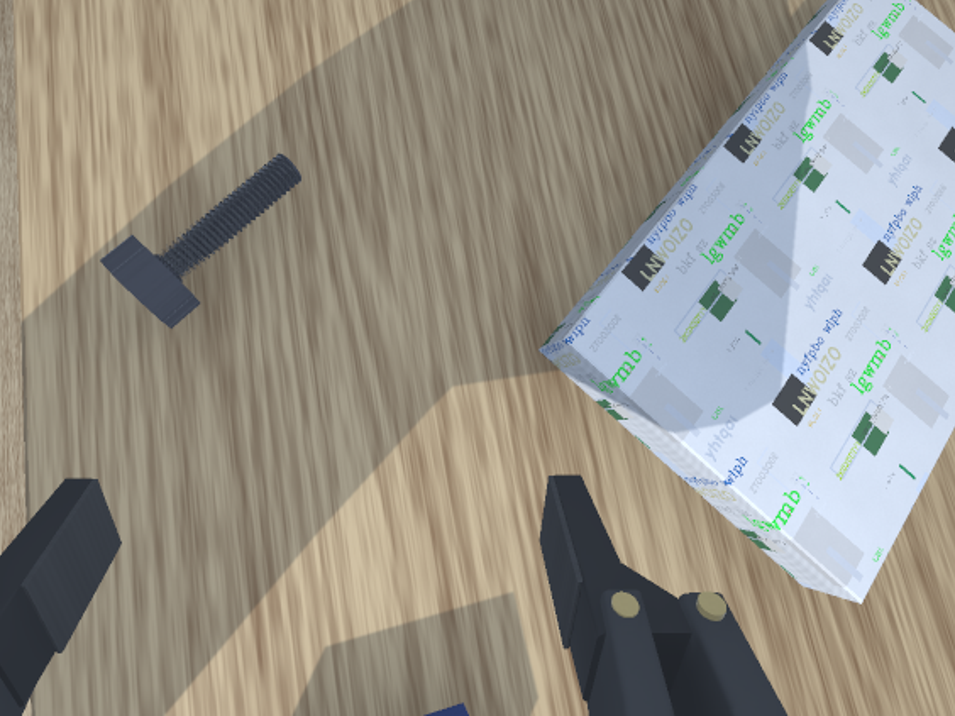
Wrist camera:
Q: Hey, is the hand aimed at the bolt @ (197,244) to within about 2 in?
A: No
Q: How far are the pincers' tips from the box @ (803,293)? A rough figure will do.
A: 7 in
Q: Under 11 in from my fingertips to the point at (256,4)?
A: Yes
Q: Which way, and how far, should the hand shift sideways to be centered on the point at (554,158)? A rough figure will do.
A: 3 in right
